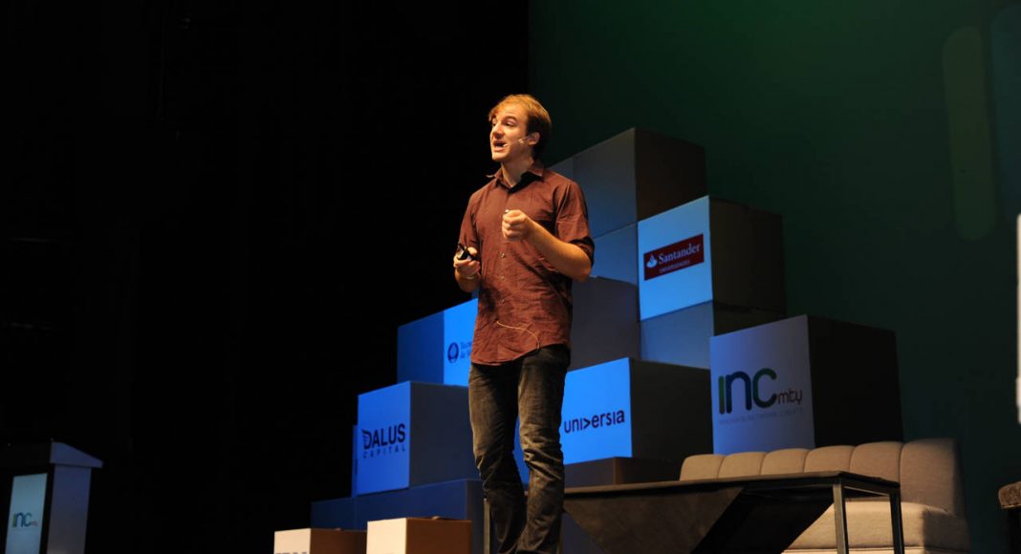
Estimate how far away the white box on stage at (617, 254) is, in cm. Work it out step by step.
Endpoints: (636, 223), (636, 285)
True span ≈ 24.3 cm
Span in the image = 285 − 223 = 62 px
Focal length ≈ 1100 px
Distance = focal length × true span ÷ span in the image = 1100 × 24.3 ÷ 62 = 431.1 cm
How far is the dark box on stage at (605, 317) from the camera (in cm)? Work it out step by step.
Endpoints: (600, 276), (600, 363)
True span ≈ 33.1 cm
Span in the image = 363 − 276 = 87 px
Distance = focal length × true span ÷ span in the image = 1100 × 33.1 ÷ 87 = 418.5 cm
